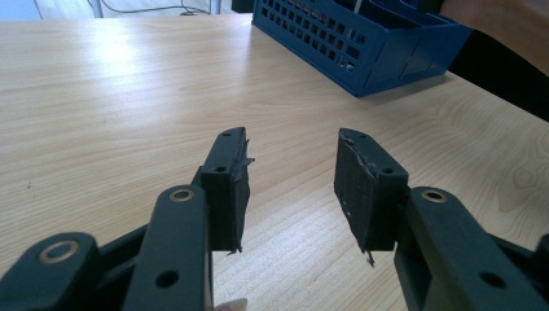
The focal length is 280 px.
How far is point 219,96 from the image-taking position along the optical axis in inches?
12.26

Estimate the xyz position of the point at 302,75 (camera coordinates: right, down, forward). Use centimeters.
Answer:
(3.8, -11.0, 38.7)

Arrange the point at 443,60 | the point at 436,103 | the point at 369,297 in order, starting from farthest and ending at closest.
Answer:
the point at 443,60, the point at 436,103, the point at 369,297

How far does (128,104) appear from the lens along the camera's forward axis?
27.2 centimetres

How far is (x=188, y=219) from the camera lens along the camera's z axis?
0.066 meters

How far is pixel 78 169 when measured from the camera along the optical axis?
0.207m

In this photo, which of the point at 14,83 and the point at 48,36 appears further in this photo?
the point at 48,36

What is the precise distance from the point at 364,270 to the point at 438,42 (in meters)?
0.366

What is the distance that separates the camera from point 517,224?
251 mm

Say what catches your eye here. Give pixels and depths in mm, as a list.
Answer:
- blue rack (363,44): 346 mm

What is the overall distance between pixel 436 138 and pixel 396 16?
0.821 feet

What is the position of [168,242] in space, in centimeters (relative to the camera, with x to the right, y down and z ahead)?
(-2.2, 1.8, 5.9)

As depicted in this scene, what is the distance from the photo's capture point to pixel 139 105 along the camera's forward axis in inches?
10.77

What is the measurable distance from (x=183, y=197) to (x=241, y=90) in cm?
26.9

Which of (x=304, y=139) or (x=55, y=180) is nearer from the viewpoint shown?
(x=55, y=180)

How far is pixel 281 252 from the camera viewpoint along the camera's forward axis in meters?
0.190

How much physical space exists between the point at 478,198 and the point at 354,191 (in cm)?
24.5

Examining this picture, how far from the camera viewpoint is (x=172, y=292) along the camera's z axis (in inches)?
1.90
